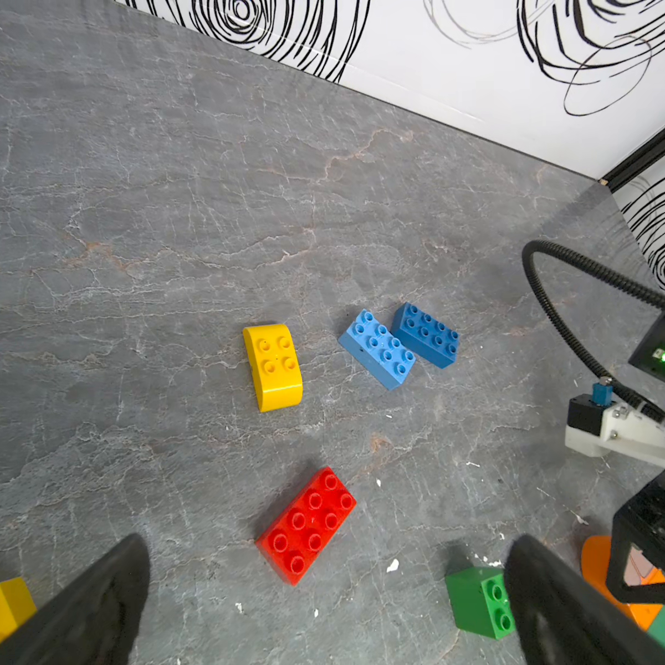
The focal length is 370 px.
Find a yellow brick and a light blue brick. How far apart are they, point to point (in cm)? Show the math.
Yellow brick: at (269, 342), depth ≈ 27.8 cm
Light blue brick: at (380, 352), depth ≈ 31.9 cm
Gap in the image plane ≈ 8.9 cm
Depth gap = 31.9 − 27.8 = 4.1 cm
Total distance = √(gap in the image plane² + depth gap²) = √(8.9² + 4.1²) = 9.8 cm
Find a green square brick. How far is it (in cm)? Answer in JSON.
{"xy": [476, 585], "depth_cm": 25.6}
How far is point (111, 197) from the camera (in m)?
0.293
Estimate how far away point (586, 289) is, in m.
0.544
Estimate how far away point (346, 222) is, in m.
0.390
